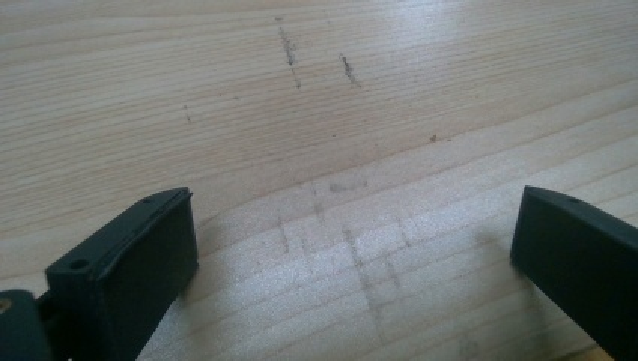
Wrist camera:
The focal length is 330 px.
> How far away does the point at (300, 125) sit from the point where this was shot? No need to be exact.
12 cm
> Please tell me the depth of the point at (88, 134) as seen from the camera. No need to be exact.
12 cm
> Depth to the bare pale wooden table at (316, 91), please. No need to be exact.
13 cm
> Which of these is closer to the viewer: the point at (428, 48) or the point at (513, 223)?
the point at (513, 223)
> farther from camera: the point at (581, 248) than the point at (221, 78)?
no
> Find the depth of the point at (540, 133). No need to be exact.
12 cm
